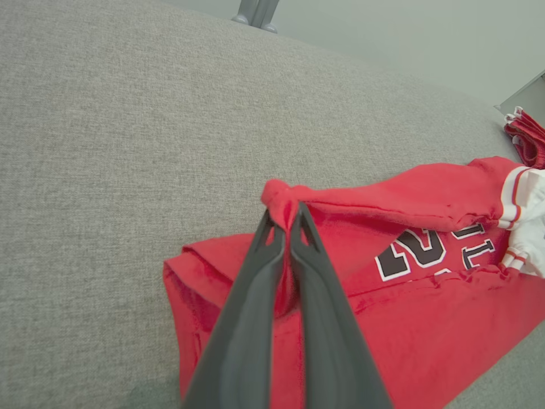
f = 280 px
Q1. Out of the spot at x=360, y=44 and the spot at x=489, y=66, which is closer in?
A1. The spot at x=360, y=44

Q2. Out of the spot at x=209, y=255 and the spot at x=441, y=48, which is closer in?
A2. The spot at x=209, y=255

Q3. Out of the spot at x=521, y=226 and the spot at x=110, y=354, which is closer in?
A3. The spot at x=110, y=354

